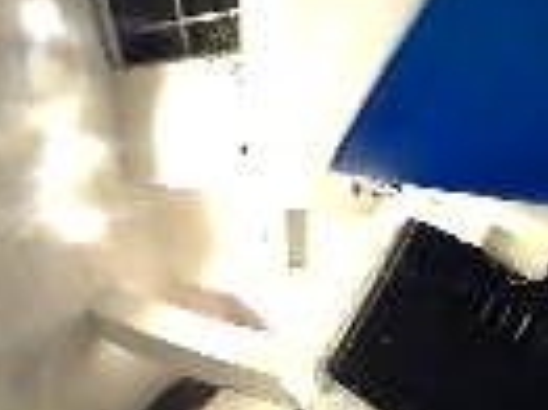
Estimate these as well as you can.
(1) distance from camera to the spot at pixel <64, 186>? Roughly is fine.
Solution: The depth is 298 cm.
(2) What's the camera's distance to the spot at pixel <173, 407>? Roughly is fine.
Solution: 417 cm, roughly.
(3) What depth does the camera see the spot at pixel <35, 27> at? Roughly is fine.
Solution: Roughly 234 cm.
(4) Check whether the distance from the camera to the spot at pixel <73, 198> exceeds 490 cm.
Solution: no
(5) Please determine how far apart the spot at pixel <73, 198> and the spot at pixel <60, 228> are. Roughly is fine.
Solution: It's about 33 cm.
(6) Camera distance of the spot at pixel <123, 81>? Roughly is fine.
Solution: Close to 340 cm.
